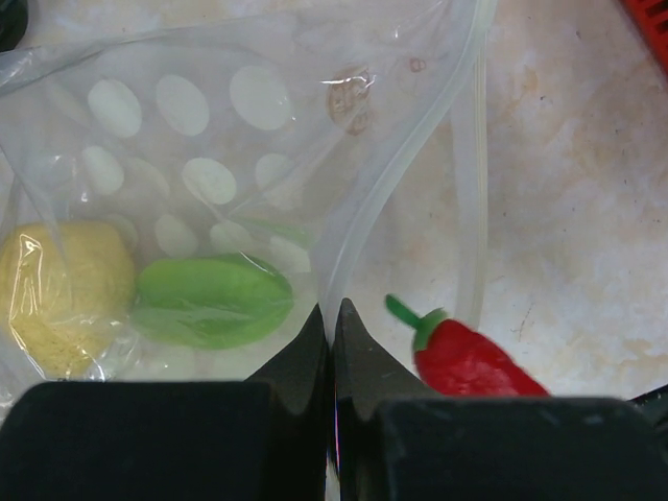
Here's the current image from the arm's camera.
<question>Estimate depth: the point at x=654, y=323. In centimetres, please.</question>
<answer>37.8 cm</answer>
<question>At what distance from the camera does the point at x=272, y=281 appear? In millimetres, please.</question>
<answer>293 mm</answer>
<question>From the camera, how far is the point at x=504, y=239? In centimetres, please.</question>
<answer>34.6 cm</answer>
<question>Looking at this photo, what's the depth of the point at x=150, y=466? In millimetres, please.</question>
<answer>30 mm</answer>
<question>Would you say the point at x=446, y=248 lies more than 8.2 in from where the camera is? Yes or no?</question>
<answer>yes</answer>
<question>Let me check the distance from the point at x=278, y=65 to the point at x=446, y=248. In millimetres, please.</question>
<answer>175 mm</answer>
